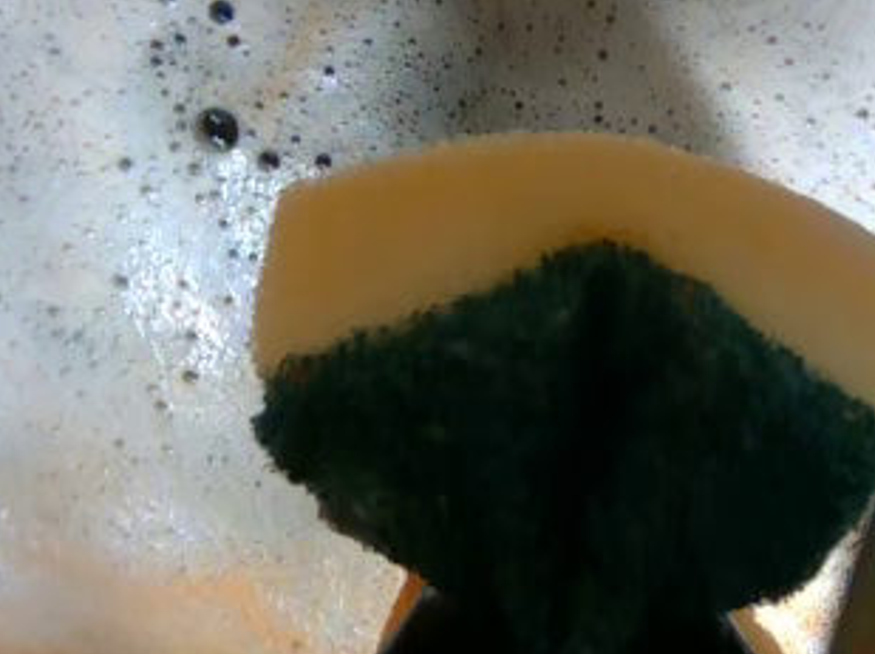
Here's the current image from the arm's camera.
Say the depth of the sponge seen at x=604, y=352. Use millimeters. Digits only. 69
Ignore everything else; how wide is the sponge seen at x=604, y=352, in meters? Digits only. 0.043
